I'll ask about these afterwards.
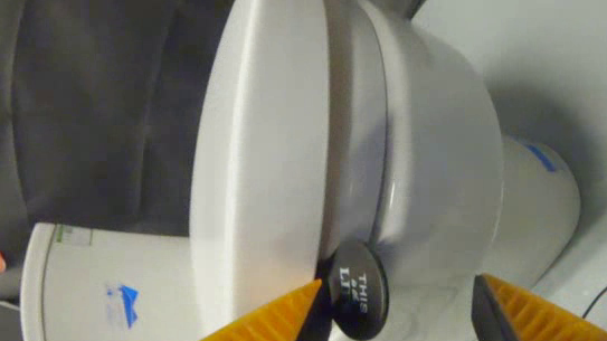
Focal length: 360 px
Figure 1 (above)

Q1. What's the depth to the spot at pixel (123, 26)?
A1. about 28.1 inches

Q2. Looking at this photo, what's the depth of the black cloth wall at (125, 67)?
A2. about 31.0 inches

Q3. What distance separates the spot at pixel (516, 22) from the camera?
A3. about 15.8 inches

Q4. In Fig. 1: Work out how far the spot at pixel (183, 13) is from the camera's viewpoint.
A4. about 29.6 inches

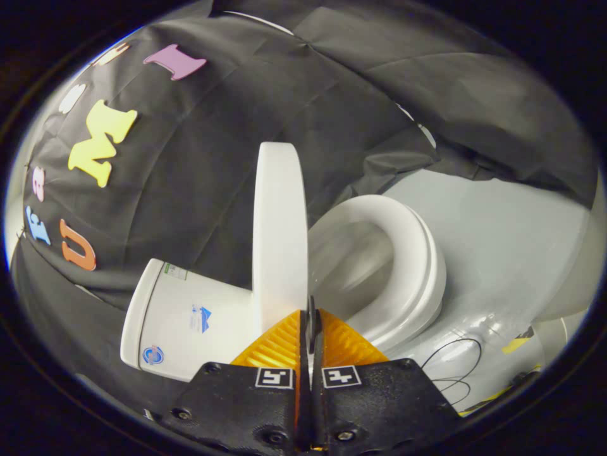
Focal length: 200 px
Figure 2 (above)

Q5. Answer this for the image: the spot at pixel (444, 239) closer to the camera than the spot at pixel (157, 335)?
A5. nope

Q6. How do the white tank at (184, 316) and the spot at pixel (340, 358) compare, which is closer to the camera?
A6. the spot at pixel (340, 358)

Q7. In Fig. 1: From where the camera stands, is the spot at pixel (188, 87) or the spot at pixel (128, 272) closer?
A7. the spot at pixel (128, 272)

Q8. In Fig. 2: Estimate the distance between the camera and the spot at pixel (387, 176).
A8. about 35.0 inches

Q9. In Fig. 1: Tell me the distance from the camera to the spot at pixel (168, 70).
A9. about 33.0 inches

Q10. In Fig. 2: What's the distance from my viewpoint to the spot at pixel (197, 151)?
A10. about 27.0 inches

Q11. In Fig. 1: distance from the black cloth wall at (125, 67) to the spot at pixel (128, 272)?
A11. about 22.3 inches

